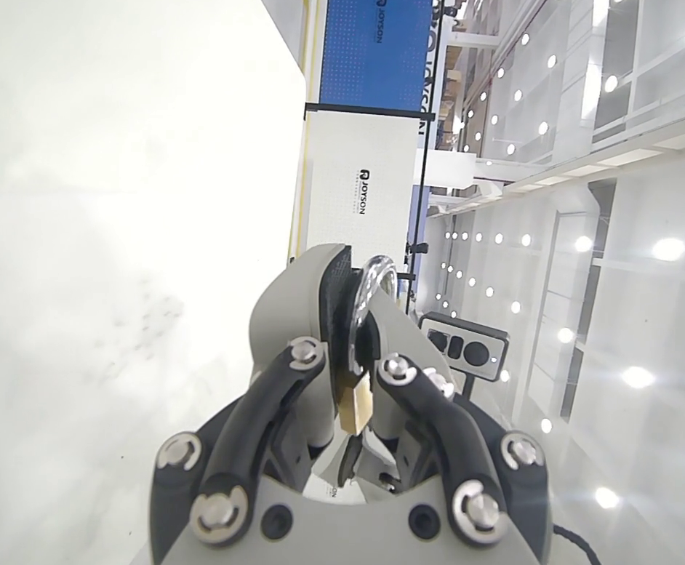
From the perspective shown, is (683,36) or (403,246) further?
(683,36)

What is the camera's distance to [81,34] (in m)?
0.19

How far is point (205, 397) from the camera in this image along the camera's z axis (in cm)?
44.4

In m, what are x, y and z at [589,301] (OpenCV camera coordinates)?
(5.058, 0.389, 6.762)

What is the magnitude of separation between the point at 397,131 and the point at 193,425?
10.057ft

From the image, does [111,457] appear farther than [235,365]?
No

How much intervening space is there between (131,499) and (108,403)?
0.395ft

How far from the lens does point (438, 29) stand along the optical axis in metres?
2.81

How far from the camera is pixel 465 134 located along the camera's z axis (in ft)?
28.39

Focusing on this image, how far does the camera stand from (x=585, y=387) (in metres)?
6.59

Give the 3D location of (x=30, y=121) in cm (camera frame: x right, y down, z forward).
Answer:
(-15.9, -8.2, 17.3)

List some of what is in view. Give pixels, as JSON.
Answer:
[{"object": "padlock", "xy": [355, 406]}]

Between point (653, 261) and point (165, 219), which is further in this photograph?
point (653, 261)

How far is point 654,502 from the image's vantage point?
16.789 ft

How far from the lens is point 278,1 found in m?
2.13

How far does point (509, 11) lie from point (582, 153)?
3.70m

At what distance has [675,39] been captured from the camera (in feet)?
15.75

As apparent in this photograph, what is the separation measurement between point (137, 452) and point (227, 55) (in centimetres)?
39.8
